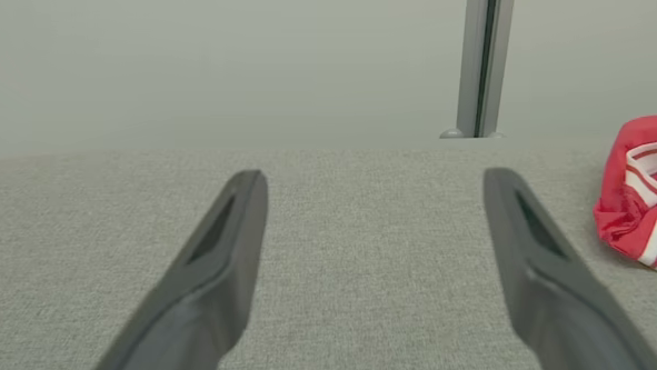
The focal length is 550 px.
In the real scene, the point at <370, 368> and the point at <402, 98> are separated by 60cm, point to point.
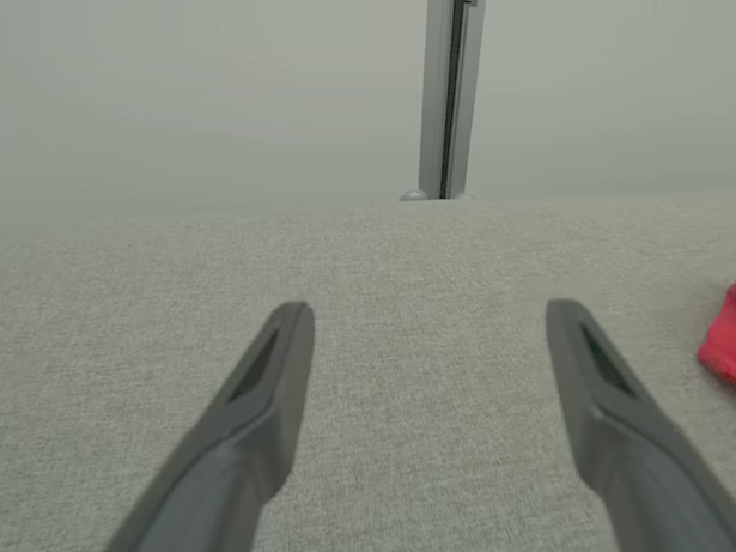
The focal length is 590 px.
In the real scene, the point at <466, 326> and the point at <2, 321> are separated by 23cm, point to point.
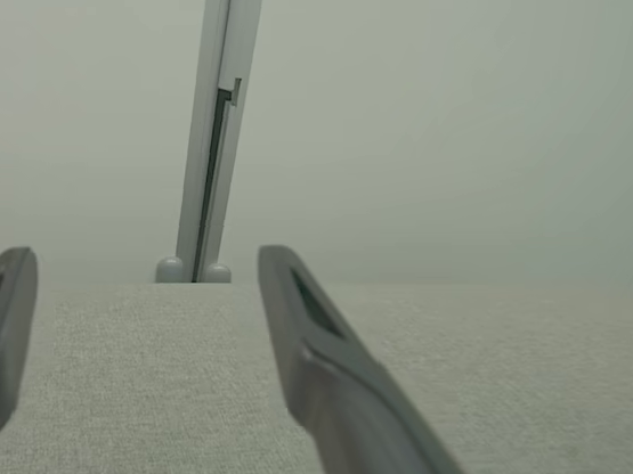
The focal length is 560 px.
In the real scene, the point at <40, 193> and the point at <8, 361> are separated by 68cm, point to point.
